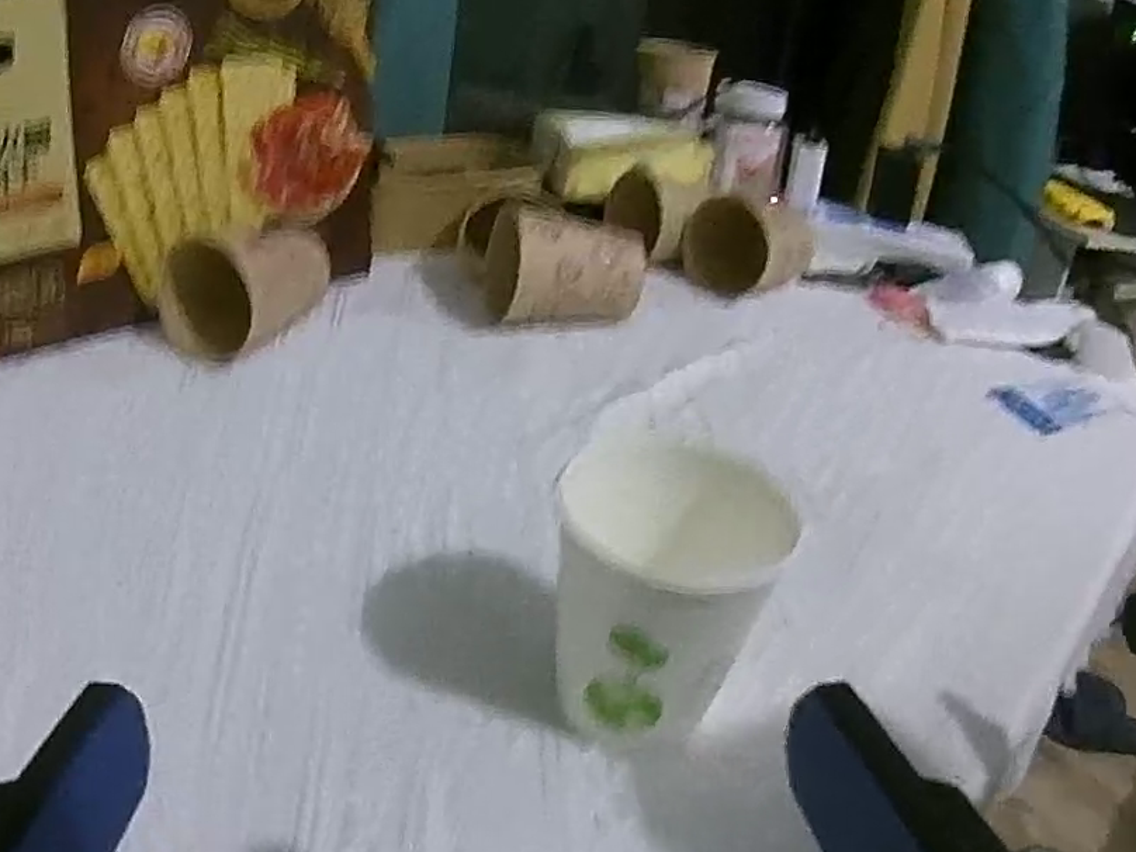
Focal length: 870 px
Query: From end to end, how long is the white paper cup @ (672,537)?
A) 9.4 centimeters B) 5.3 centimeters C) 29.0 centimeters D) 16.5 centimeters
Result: A
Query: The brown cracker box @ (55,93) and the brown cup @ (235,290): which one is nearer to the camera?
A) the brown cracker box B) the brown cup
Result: A
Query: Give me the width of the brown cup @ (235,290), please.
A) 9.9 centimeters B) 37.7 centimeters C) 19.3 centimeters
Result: A
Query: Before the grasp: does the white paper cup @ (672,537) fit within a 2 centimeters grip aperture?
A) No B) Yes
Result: A
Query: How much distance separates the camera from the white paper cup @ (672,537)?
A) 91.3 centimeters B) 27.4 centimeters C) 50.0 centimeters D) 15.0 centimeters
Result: B
